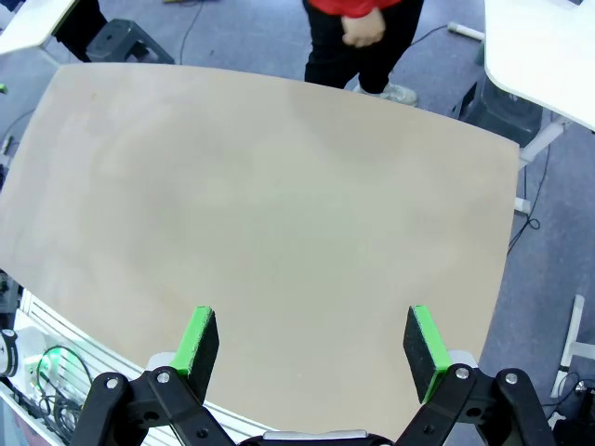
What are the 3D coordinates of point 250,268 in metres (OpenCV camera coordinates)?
(-0.079, 0.063, 0.543)

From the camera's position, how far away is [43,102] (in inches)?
28.02

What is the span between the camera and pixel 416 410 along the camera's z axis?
0.461 m

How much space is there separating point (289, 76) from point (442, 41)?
892 mm

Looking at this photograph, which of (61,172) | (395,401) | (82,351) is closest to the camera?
(395,401)

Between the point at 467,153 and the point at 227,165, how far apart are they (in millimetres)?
427

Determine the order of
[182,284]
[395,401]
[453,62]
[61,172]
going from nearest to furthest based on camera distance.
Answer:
1. [395,401]
2. [182,284]
3. [61,172]
4. [453,62]

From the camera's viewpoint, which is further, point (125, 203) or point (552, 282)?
point (552, 282)

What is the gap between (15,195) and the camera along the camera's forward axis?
66.4 centimetres

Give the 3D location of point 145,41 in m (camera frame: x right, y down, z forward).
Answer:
(-0.839, -1.033, 1.504)

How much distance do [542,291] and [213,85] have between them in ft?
5.116

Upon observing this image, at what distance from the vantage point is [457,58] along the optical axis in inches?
59.93

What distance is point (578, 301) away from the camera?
3.890 ft

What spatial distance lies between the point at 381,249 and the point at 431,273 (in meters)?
0.090

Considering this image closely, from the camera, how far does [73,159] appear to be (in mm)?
646

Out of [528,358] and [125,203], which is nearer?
[125,203]

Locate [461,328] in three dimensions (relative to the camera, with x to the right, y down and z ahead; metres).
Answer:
(0.258, 0.156, 0.477)

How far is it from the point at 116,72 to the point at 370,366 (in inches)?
33.12

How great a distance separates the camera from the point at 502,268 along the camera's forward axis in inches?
19.10

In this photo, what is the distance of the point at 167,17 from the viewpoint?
73.75 inches

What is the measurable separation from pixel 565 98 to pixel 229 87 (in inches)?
28.82

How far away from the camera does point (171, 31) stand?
1.832 m

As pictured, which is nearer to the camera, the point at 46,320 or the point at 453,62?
the point at 46,320
